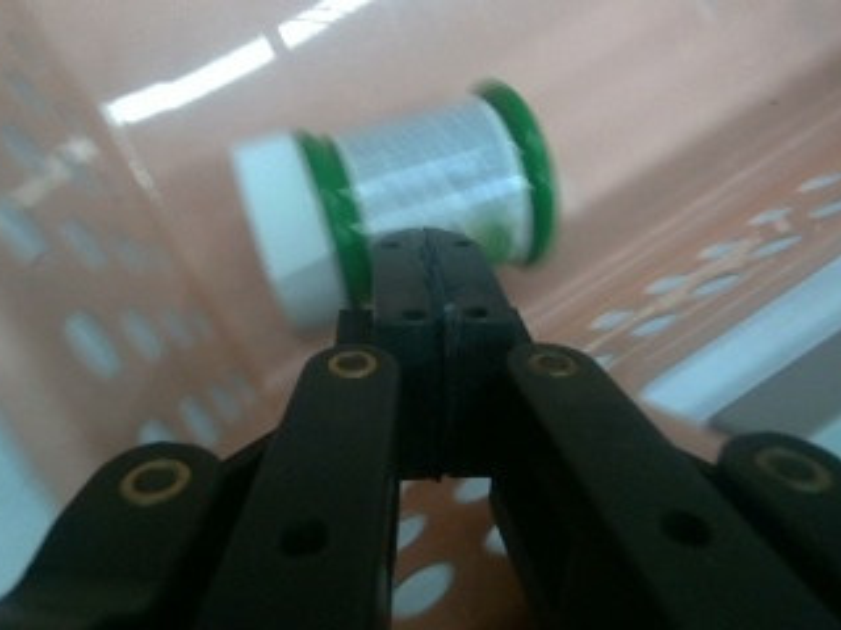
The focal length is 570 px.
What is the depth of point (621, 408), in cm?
6.8
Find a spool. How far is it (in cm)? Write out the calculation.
Pixel: (400, 198)
Edges: (258, 243), (545, 151)
Size in pixels = √((545 − 258)² + (243 − 151)²) = 301 px
Real size ≈ 6.4 cm
Distance from the camera = focal length × real size / size in pixels = 570 × 6.4 / 301 = 12.1 cm
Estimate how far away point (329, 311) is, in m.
0.12
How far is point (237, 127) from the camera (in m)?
0.13
